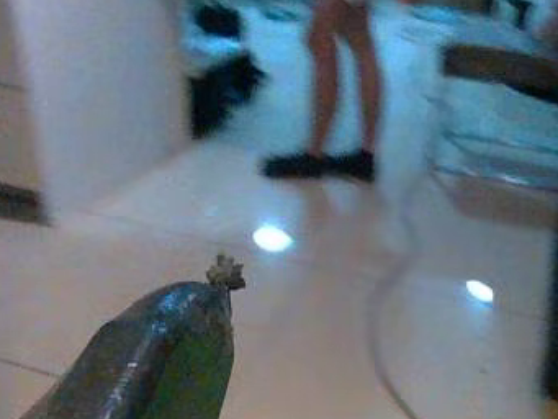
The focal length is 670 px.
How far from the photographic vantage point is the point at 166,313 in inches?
3.33

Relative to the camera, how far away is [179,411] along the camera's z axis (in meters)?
0.078

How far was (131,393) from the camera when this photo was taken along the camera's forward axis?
0.070 meters

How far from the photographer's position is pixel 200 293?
0.093 meters

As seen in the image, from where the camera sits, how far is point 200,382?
8.7cm
